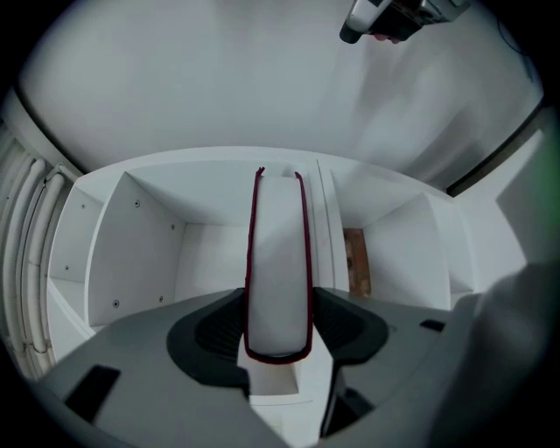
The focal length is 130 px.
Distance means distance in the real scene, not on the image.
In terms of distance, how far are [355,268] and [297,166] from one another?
437 mm

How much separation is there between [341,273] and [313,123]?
1.658ft

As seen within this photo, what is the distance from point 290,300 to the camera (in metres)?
0.086

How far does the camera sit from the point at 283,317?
81 mm

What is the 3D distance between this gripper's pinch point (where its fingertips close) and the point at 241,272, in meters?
0.268

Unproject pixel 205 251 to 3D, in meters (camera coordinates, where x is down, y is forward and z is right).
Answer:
(0.080, 0.347, -0.216)

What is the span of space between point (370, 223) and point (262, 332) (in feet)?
1.370

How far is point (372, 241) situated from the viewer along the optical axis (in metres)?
0.355

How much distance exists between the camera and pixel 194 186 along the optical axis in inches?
8.30

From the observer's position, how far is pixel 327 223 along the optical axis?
14.2 centimetres

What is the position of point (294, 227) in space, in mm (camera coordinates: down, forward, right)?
(3, 106, 11)

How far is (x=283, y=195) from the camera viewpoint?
0.379 feet

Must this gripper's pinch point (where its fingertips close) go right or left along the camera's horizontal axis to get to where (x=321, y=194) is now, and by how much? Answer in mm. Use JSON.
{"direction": "right", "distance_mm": 42}

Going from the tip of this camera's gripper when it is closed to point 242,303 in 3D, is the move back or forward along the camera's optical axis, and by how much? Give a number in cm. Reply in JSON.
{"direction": "back", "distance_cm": 2.7}

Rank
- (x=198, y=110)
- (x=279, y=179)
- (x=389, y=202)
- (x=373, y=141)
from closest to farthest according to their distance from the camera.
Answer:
1. (x=279, y=179)
2. (x=389, y=202)
3. (x=198, y=110)
4. (x=373, y=141)

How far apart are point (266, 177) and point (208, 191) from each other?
0.160 meters

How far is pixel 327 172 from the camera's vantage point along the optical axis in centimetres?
17.3

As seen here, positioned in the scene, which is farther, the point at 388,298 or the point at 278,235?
the point at 388,298

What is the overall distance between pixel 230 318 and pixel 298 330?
0.155ft

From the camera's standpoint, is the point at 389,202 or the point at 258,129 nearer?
the point at 389,202

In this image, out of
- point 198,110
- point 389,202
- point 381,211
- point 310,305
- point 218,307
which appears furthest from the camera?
point 198,110

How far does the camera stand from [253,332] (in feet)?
0.244

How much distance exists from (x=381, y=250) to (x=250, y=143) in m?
0.598

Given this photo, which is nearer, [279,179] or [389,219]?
[279,179]

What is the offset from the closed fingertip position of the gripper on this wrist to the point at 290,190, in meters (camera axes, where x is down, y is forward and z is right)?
(-0.084, 0.008, 0.001)

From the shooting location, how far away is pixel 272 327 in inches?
3.04

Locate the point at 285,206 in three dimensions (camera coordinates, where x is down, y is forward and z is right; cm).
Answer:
(-1.5, 11.2, 0.5)
